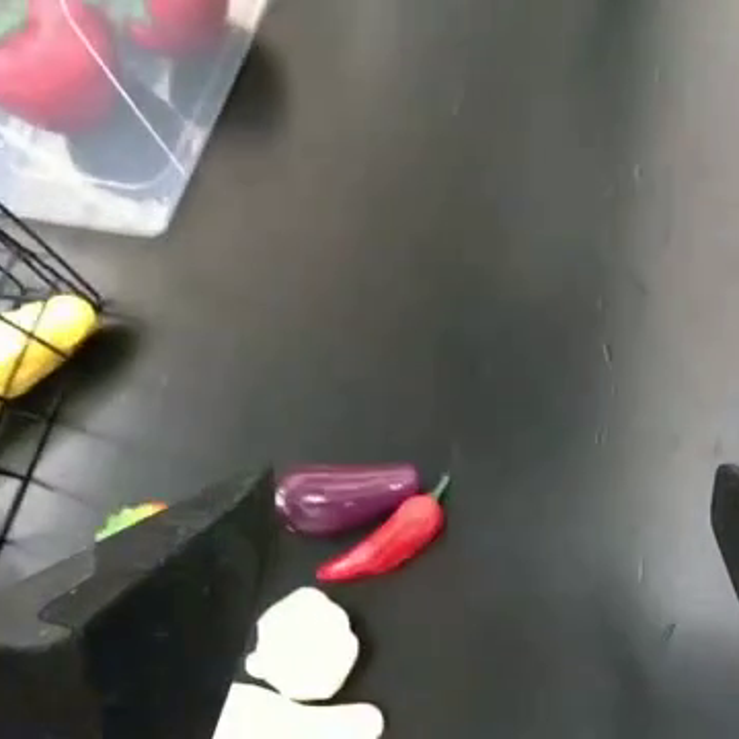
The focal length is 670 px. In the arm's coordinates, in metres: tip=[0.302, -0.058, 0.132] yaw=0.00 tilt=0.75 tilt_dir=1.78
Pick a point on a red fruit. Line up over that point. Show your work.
Red fruit: at (42, 54)
Going straight down, the gripper lands at: (544, 571)
Offset right in the image ≈ -0.168 m
Offset up in the image ≈ 0.179 m
Image right, in the arm's axes = (cos(yaw), sin(yaw)) = (cos(0.00), sin(0.00)) = (1.000, 0.000)
Image up, in the arm's axes = (-sin(yaw), cos(yaw)) = (0.000, 1.000)
Move = offset right × image right + offset up × image up = -0.168 × (1.000, 0.000) + 0.179 × (0.000, 1.000) = (-0.168, 0.179) m
Goal = tip + move = (0.302, -0.058) + (-0.168, 0.179) = (0.134, 0.121) m
Distance to move = √((-0.168)² + 0.179²) = 0.245 m
Lined up already (within 0.02 m)? 0.245 ≥ 0.02, so no
